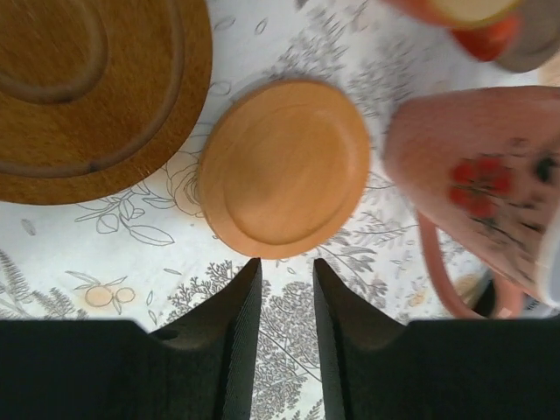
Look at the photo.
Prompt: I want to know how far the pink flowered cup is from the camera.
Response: Roughly 13.3 centimeters

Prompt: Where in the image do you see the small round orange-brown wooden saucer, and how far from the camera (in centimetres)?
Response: (284,167), 18.0 centimeters

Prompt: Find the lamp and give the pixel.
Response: I don't see any lamp in this image.

